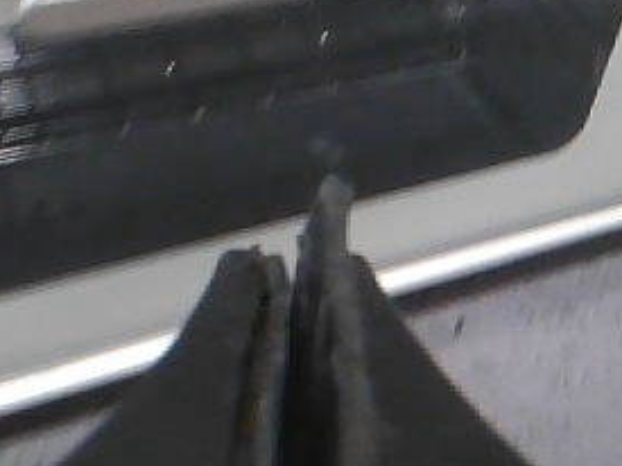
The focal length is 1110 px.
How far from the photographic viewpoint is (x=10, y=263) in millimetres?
292

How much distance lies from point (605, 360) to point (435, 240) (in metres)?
0.080

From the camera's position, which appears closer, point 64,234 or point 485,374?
point 64,234

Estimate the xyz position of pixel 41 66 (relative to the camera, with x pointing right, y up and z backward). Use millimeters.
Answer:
(-61, 37, -247)

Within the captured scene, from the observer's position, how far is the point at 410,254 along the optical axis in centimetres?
36.6

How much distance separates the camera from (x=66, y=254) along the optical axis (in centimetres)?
29.9

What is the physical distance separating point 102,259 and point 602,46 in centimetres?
15.7

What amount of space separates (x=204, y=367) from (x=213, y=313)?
0.013m

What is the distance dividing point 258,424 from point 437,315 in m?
0.312

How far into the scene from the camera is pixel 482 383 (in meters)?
0.384

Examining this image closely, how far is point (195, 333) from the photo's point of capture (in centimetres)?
10.4

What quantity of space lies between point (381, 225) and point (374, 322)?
0.243 m

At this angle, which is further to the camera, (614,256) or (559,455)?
(614,256)

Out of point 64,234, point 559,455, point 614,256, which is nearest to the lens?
point 64,234

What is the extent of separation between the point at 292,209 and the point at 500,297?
0.390 feet

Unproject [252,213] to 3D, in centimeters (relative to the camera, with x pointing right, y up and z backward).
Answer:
(-1.7, 0.5, -31.7)

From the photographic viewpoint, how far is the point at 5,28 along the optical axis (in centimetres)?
23.5

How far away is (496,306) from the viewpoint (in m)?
0.408

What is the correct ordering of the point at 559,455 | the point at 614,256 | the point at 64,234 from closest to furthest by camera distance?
the point at 64,234
the point at 559,455
the point at 614,256

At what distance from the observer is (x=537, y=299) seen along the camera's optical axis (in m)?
0.412

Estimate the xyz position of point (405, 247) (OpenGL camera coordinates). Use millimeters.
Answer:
(31, -5, -362)

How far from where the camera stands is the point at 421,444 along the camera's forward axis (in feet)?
0.272
